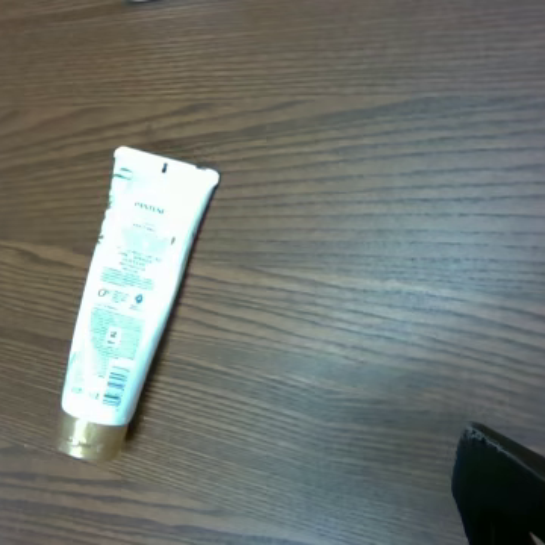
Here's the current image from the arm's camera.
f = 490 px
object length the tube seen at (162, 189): 213mm
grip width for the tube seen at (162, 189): 60mm
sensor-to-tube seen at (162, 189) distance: 348mm
